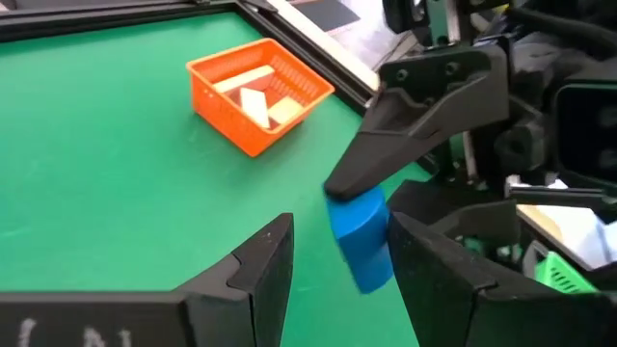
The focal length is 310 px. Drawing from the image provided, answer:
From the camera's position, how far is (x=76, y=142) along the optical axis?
0.866 ft

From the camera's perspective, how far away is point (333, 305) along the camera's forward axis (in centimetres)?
28.1

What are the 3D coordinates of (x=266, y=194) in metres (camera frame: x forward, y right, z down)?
(0.323, -0.046, 0.019)

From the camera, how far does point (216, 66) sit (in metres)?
0.336

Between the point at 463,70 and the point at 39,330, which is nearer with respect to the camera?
the point at 39,330

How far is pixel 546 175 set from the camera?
152mm

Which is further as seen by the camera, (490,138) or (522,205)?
(522,205)

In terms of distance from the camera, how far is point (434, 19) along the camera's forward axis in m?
0.149

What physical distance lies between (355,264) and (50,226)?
22.7 cm

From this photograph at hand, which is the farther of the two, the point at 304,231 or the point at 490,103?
the point at 304,231

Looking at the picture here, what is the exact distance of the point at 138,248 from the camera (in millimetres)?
236

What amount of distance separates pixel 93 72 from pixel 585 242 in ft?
2.640

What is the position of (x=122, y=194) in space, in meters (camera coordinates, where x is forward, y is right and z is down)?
(0.255, -0.155, 0.015)

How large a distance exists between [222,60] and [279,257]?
12.28 inches

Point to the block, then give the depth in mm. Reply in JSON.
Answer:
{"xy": [362, 236], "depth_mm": 107}

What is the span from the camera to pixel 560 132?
14.1 centimetres

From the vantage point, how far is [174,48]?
1.297 ft

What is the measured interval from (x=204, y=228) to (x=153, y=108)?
0.146 m
